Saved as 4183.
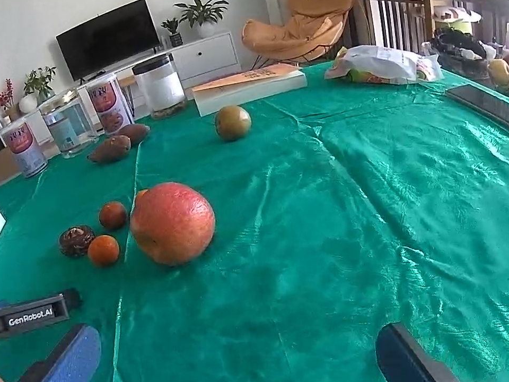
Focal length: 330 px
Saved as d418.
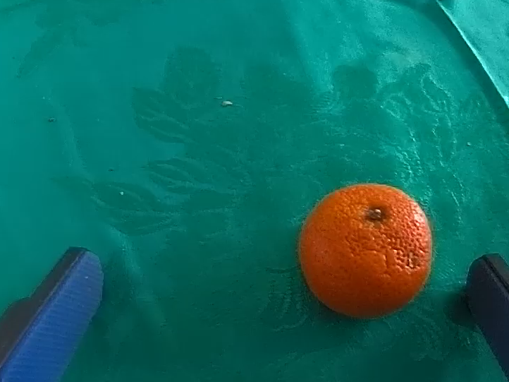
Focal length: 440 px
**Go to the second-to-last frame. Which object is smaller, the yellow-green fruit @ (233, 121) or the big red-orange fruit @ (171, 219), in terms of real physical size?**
the yellow-green fruit

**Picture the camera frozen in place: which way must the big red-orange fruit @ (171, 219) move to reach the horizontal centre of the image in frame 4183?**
right

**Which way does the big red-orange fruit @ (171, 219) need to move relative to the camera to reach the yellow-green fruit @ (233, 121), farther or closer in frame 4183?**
farther

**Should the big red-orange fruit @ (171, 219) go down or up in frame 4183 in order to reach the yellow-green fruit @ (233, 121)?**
up

